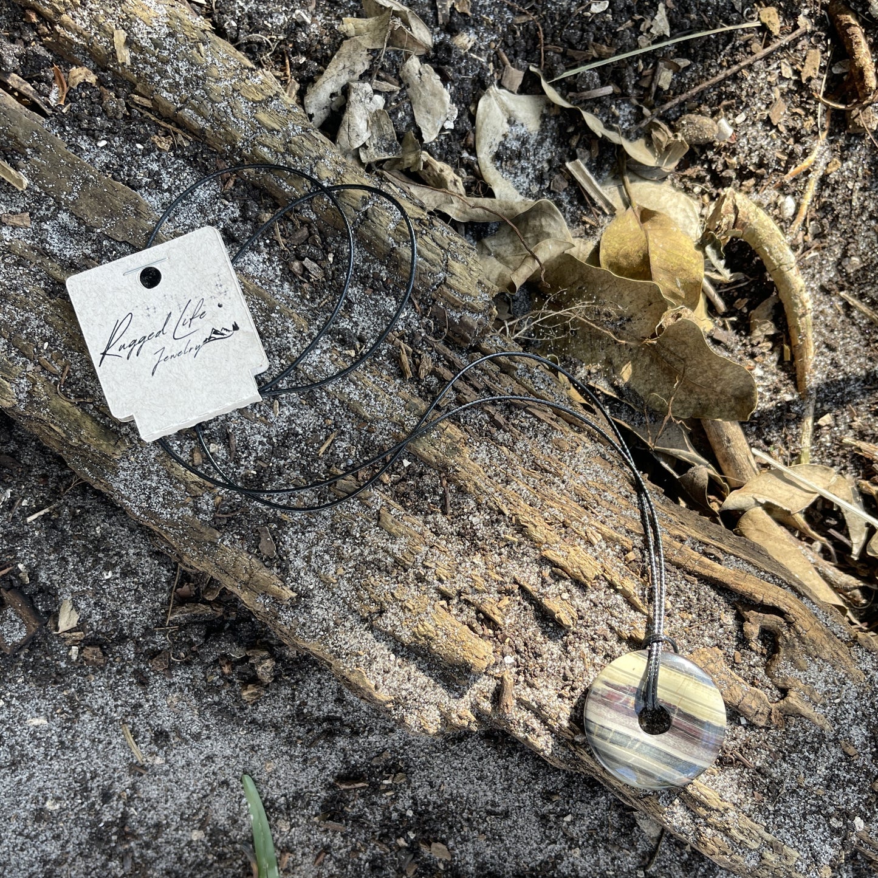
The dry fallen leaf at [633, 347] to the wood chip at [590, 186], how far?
The distance is about 5.9 centimeters.
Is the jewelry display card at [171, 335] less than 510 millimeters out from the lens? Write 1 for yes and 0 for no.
1
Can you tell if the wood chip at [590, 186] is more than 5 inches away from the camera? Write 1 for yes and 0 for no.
1
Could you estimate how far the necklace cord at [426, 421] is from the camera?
That's 24.4 centimeters.
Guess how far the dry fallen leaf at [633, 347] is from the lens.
Its depth is about 26.1 centimeters.
